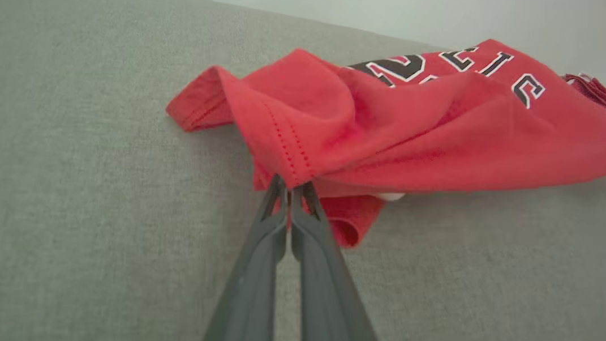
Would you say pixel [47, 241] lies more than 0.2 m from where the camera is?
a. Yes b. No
b. No
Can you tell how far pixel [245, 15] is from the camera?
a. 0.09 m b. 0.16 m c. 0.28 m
c. 0.28 m
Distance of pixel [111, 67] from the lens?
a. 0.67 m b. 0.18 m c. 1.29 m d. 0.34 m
b. 0.18 m
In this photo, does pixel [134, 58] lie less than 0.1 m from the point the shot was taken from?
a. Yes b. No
b. No
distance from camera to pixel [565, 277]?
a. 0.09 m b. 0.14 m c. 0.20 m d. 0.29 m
c. 0.20 m
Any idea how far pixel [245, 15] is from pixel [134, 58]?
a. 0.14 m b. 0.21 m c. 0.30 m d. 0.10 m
a. 0.14 m
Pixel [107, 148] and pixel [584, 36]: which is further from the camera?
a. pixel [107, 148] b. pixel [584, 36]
b. pixel [584, 36]
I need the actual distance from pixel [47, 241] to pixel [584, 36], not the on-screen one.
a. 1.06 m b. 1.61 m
a. 1.06 m
